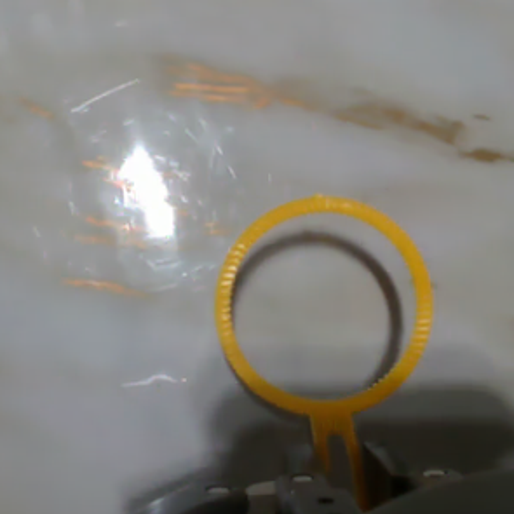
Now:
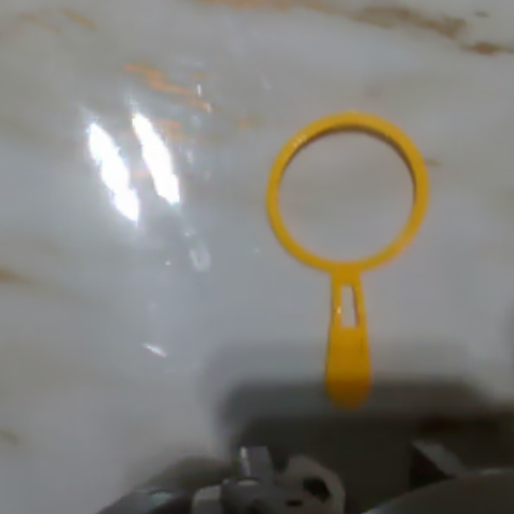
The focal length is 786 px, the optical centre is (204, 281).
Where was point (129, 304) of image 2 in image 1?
[82, 431]
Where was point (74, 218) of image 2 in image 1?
[21, 332]
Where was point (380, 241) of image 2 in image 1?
[368, 365]
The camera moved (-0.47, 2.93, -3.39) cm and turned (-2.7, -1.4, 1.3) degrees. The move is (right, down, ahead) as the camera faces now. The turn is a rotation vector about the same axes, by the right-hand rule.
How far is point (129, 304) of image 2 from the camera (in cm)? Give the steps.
Match in image 1: (82, 431)
Lens distortion: small
Corrected for the turn = (82, 431) rotated by (2.7, 1.4, -1.3) degrees = (105, 395)
Parallax in y = 395 - 304 = 91 px
Pixels from centre = 395 - 281 = 114 px
Depth = (focal length * move down - pixels from centre * move ahead) / parallax = (786 * 2.93 - 114 * (-3.39)) / 91 = (2302.98 - (-386.46)) / 91 = 2689.44 / 91 = 29.6 cm
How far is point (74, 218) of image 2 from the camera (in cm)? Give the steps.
Match in image 1: (21, 332)
Lens distortion: small
Corrected for the turn = (21, 332) rotated by (2.7, 1.4, -1.3) degrees = (42, 299)
Parallax in y = 299 - 218 = 81 px
Pixels from centre = 299 - 281 = 18 px
Depth = (focal length * move down - pixels from centre * move ahead) / parallax = (786 * 2.93 - 18 * (-3.39)) / 81 = (2302.98 - (-61.02)) / 81 = 2364 / 81 = 29.2 cm
